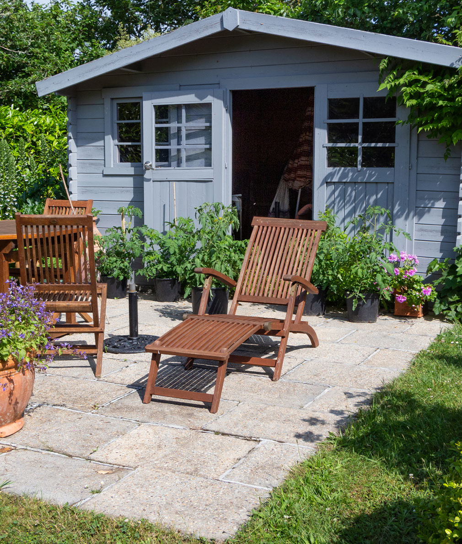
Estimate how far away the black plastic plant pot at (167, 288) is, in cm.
718.8
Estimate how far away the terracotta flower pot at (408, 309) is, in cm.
637.1
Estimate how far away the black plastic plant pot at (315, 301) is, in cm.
650.0
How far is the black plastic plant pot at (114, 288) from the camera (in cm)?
751.6
